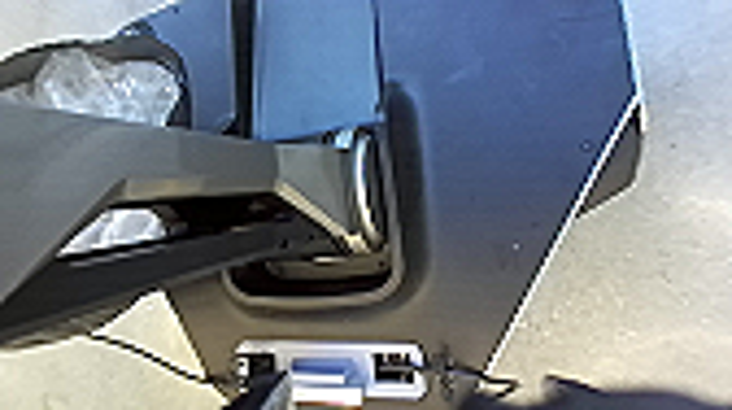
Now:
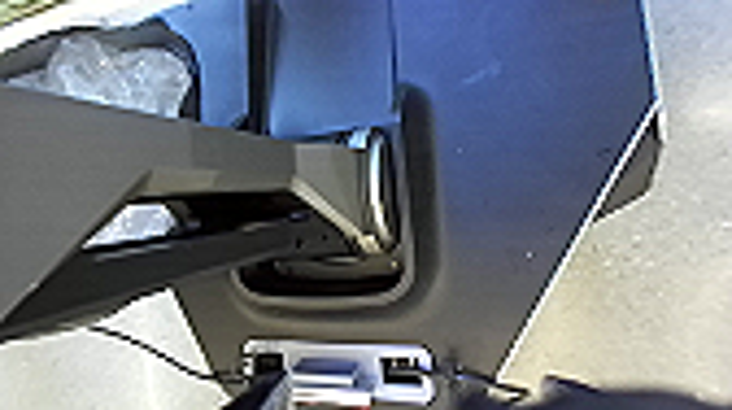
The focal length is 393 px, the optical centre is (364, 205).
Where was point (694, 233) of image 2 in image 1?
[601, 332]
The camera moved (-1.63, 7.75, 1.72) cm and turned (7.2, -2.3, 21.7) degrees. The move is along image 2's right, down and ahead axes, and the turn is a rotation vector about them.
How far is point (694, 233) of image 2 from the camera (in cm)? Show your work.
Same point in image 1: (601, 332)
Lens distortion: small
Corrected for the turn = (601, 332) rotated by (-7.2, 2.3, -21.7) degrees = (674, 284)
Disparity in y = 284 - 233 = 51 px
Pixels from centre = 284 - 205 = 79 px
Depth = (focal length * move down - pixels from centre * move ahead) / disparity = (393 * 7.75 - 79 * 1.72) / 51 = (3045.75 - 135.88) / 51 = 2909.87 / 51 = 57.1 cm
